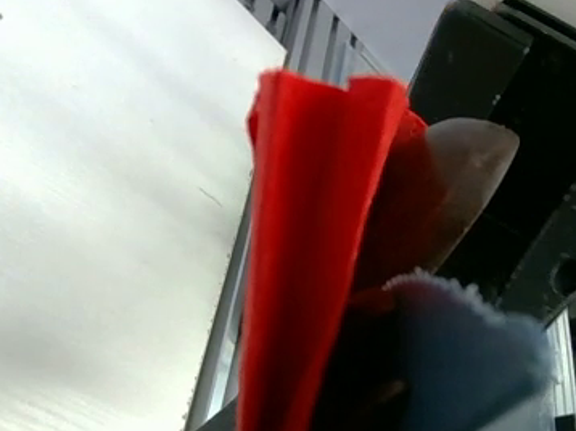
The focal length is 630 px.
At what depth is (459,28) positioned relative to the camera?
0.153 metres

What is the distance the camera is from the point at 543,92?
0.152 metres

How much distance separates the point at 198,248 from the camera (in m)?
0.430

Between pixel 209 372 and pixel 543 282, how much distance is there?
0.916 feet

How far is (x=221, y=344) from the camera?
0.411 m

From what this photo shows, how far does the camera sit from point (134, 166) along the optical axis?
417mm

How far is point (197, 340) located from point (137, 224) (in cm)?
8.1

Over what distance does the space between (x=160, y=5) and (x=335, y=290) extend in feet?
1.564

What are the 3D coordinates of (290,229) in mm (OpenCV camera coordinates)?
(0, 1, 62)

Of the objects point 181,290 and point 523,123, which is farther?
point 181,290

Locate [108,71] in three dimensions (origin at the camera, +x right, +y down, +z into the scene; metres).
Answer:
(-0.117, -0.093, 0.433)

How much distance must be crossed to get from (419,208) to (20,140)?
32.7 centimetres

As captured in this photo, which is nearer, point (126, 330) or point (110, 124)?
point (126, 330)

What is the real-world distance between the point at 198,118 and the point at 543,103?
354 millimetres

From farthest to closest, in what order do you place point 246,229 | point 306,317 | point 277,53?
point 277,53 > point 246,229 > point 306,317

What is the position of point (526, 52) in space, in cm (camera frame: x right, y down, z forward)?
(5.7, -3.9, 15.0)

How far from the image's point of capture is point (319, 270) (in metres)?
0.062

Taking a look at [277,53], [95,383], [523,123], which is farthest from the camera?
[277,53]

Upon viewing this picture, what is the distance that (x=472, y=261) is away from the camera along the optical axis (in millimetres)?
166

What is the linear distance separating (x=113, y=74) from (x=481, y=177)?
15.25 inches

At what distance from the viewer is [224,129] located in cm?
49.8

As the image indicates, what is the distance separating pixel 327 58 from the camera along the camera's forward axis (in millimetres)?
655

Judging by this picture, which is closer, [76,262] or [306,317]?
[306,317]
